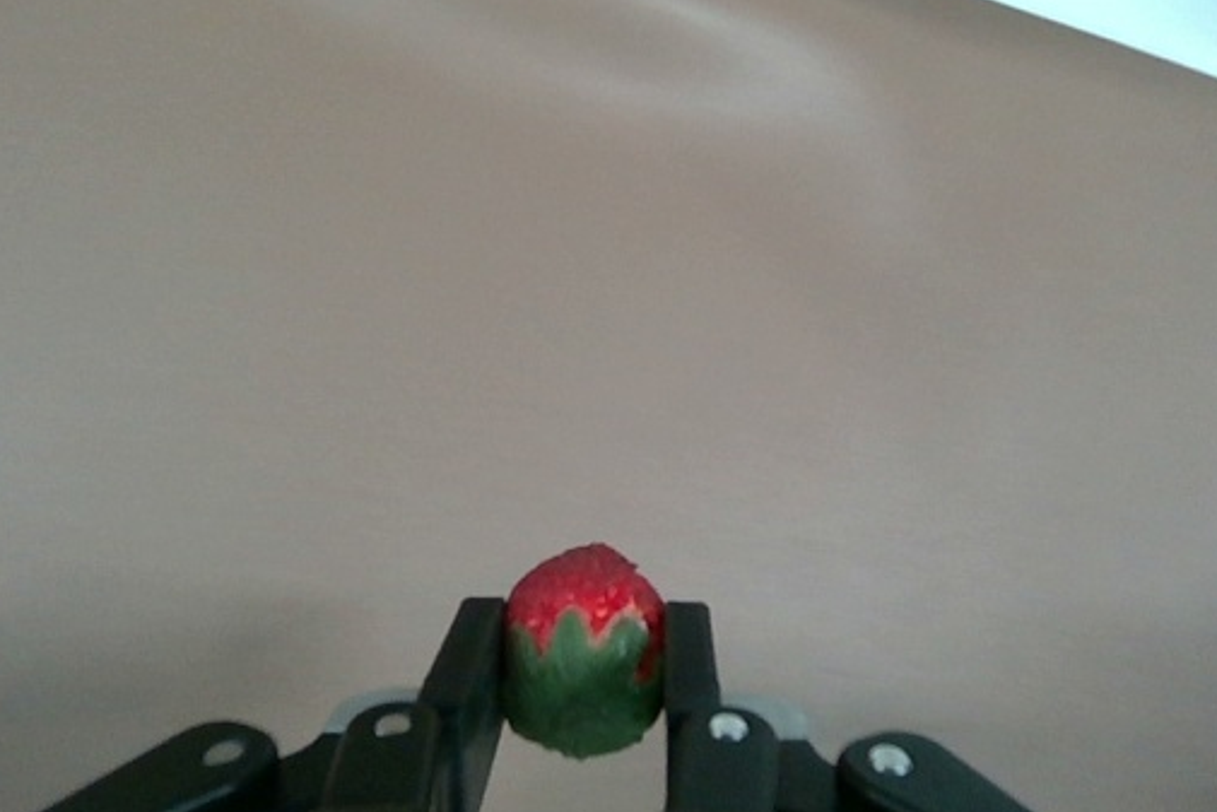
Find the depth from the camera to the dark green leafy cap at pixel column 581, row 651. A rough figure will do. It's about 14 cm away.
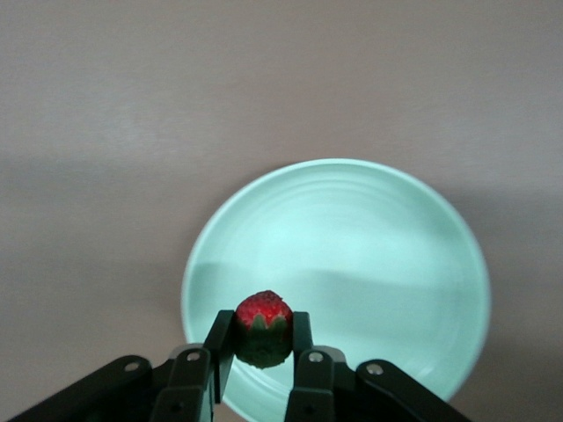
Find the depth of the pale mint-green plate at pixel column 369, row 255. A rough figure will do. It's about 24 cm away.
